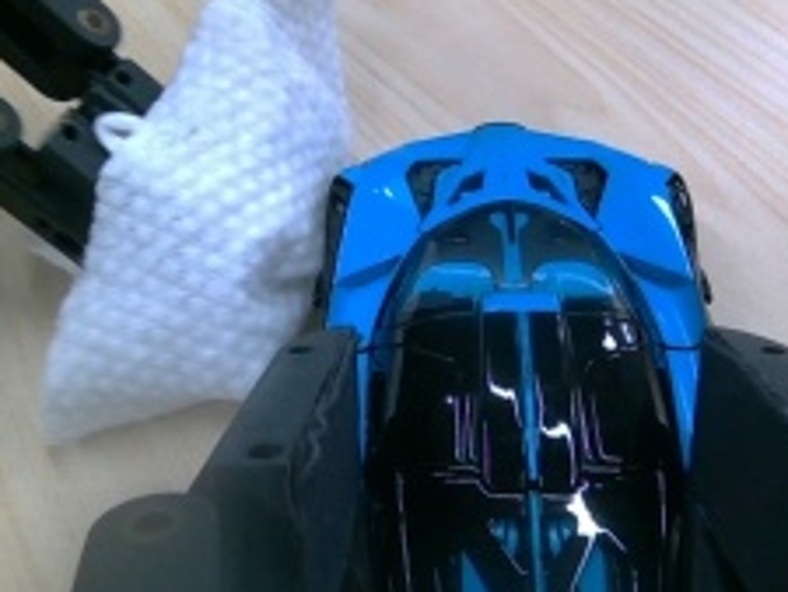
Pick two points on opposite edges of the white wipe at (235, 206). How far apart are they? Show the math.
Actual span ≈ 3.7 cm
Edges: (101, 178), (320, 225)
Span in the image = sqrt((320 - 101)^2 + (225 - 178)^2) = 224 px
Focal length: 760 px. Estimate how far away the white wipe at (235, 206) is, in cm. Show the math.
Distance from the camera = focal length * actual span / span in the image = 760 * 3.7 / 224 = 12.6 cm
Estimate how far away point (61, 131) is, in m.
0.124
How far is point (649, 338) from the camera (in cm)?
10.0
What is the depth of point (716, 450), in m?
0.086
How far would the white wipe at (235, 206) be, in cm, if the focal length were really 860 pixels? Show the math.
Distance from the camera = focal length * actual span / span in the image = 860 * 3.7 / 224 = 14.2 cm
